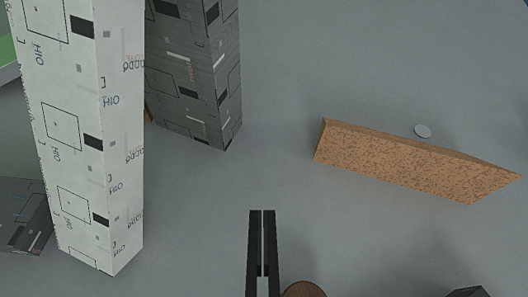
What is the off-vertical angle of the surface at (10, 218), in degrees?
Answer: approximately 90 degrees
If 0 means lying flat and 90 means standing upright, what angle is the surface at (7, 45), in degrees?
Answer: approximately 11 degrees
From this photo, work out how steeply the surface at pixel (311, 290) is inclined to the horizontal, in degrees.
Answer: approximately 0 degrees
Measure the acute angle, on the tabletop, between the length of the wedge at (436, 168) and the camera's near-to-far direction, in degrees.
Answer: approximately 76 degrees
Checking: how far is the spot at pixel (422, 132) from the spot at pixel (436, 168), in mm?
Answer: approximately 84 mm
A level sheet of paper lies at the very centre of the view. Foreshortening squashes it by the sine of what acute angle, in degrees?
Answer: approximately 55 degrees
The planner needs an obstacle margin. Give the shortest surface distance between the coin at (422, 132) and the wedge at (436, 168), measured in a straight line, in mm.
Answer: approximately 5 mm
